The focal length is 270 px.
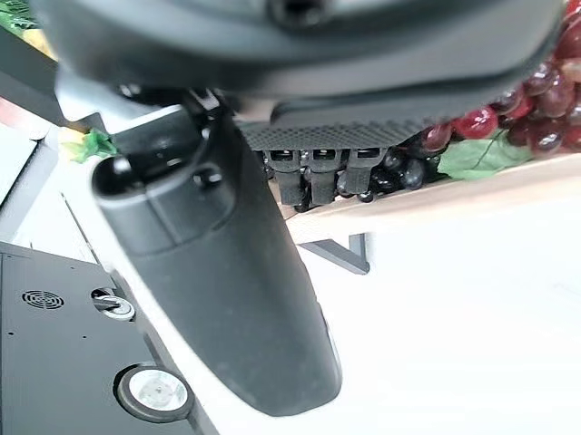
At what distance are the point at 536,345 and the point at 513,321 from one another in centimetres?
4.0

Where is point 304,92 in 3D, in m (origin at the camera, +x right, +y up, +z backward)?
(0.003, 0.023, -0.048)

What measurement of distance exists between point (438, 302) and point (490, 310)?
0.247 ft

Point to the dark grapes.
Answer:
[391,169]

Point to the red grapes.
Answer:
[535, 118]

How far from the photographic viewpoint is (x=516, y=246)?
44.0cm

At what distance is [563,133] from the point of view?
0.156 metres

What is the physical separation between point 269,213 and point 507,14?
52 mm

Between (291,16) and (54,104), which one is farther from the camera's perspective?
(54,104)

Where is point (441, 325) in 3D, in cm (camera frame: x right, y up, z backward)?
(26.0, -17.2, -46.4)

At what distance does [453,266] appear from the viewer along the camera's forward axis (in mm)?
483

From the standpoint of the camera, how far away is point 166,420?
62.9cm

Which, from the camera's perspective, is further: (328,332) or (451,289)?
(451,289)

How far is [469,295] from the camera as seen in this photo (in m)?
0.455

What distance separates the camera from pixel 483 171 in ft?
0.533

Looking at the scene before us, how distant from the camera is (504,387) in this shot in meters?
0.393

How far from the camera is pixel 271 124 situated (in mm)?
62

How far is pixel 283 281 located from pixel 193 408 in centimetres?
82.3

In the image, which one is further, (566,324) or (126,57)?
(566,324)
